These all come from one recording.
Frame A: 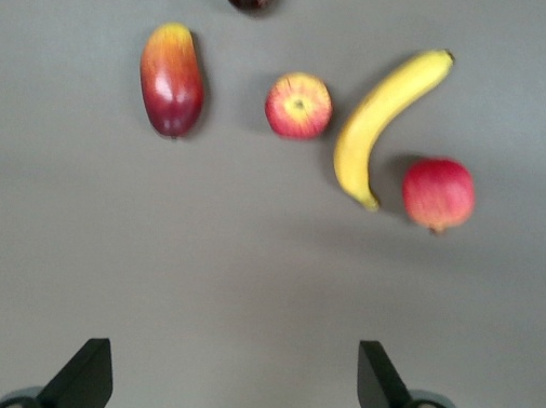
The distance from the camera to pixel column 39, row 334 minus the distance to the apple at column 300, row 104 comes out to 15 cm.
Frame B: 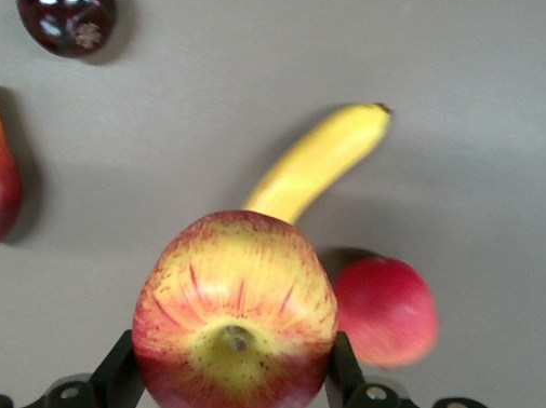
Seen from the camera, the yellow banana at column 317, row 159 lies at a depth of 29 cm.
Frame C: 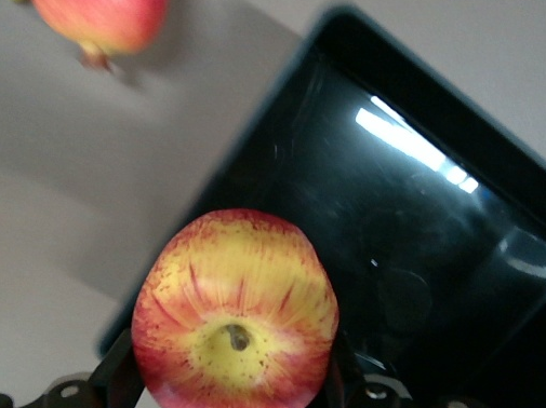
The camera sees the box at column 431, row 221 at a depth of 34 cm.
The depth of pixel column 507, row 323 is 38 cm.
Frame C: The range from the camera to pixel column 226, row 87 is 30 cm.
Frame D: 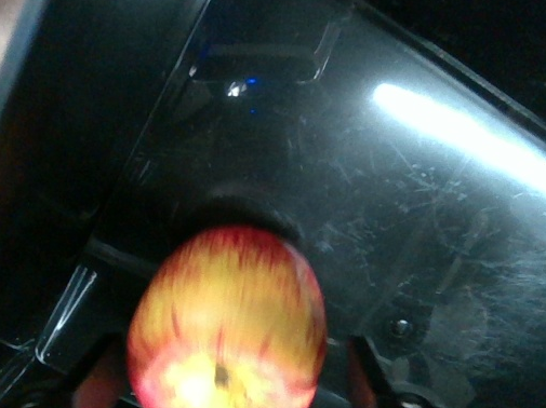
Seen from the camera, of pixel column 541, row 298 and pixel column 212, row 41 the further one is pixel column 541, row 298.
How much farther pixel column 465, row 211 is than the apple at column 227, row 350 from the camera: 6 cm.
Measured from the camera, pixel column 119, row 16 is 9 cm away.
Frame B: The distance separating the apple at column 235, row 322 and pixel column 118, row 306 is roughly 26 cm.
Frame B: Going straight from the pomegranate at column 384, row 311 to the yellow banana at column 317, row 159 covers 11 cm.
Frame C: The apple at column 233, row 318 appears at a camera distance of 13 cm.
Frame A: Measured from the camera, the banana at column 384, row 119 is 46 cm away.
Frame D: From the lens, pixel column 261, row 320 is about 13 cm away.
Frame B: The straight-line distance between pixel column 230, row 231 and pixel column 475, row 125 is 27 cm.
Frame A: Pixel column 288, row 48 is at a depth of 48 cm.
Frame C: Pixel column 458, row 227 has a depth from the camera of 34 cm.
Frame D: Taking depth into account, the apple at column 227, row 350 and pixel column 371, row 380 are 4 cm apart.
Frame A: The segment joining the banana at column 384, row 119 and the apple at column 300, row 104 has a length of 10 cm.
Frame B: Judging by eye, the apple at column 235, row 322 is 13 cm from the camera.
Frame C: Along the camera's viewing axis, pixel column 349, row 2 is 29 cm out.
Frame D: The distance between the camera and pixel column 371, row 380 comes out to 12 cm.
